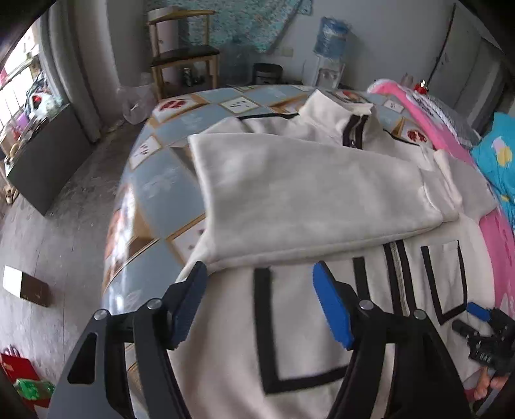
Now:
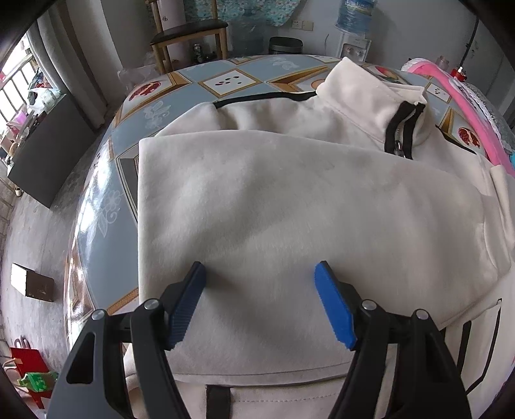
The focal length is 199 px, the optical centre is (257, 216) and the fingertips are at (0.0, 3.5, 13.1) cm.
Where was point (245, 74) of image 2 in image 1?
[249, 100]
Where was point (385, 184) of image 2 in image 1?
[344, 163]
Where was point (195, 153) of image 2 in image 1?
[233, 144]
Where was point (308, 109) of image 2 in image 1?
[294, 123]
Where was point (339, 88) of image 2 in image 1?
[313, 110]
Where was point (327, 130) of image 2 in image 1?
[307, 135]
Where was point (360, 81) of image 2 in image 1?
[325, 104]
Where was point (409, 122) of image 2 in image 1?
[359, 128]
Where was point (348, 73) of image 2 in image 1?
[318, 100]
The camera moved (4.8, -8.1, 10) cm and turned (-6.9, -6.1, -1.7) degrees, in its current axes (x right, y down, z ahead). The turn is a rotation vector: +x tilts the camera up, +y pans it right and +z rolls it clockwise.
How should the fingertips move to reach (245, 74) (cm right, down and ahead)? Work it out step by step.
Match in image 1: (249, 100)
Lens distortion: too large to triangulate
Estimated depth ≈ 23.9 cm
Right of the camera ≈ -1.7 cm
Down from the camera ≈ -21.1 cm
From the fingertips = (right, down, depth) − fingertips = (-1.7, -21.1, 23.9) − (0.0, 3.5, 13.1) = (-1.7, -24.6, 10.8) cm
Would closing now pinch that exact spot? no
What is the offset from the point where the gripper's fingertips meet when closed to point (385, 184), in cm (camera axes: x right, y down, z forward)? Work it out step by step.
Match in image 1: (344, 163)
Lens distortion: too large to triangulate
Estimated depth ≈ 13.7 cm
Right of the camera ≈ 10.5 cm
Down from the camera ≈ -2.7 cm
From the fingertips = (right, down, depth) − fingertips = (10.5, -2.7, 13.7) − (0.0, 3.5, 13.1) = (10.5, -6.2, 0.6) cm
Would closing now pinch that exact spot? no
